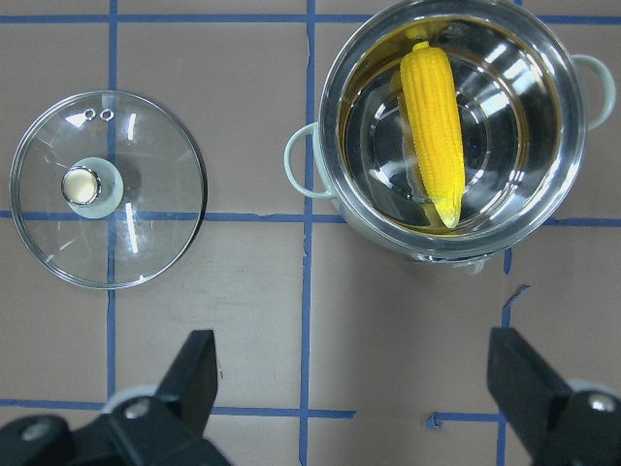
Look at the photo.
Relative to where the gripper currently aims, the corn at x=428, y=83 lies 9 cm to the right and 12 cm up.
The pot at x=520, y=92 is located 39 cm from the end effector's fingertips.
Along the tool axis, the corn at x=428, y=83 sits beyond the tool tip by 32 cm.
